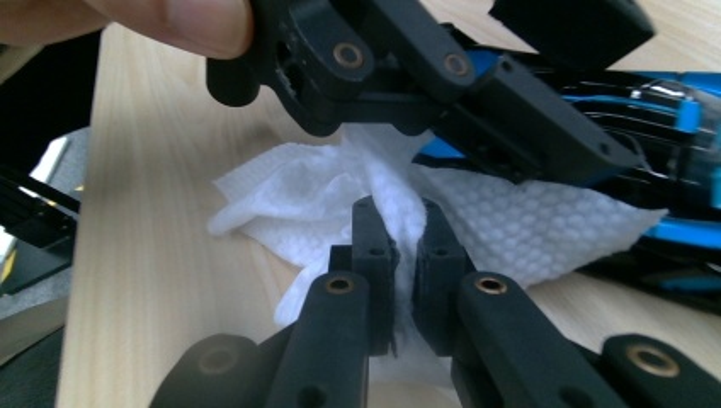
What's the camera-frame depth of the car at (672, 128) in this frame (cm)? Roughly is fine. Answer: 9 centimeters.
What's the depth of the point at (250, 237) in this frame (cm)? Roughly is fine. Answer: 15 centimeters.
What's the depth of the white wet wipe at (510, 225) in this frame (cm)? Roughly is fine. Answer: 9 centimeters.
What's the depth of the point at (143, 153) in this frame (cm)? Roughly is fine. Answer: 20 centimeters.
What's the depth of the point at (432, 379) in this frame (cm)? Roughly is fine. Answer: 8 centimeters.
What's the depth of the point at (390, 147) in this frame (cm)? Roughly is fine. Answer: 10 centimeters.
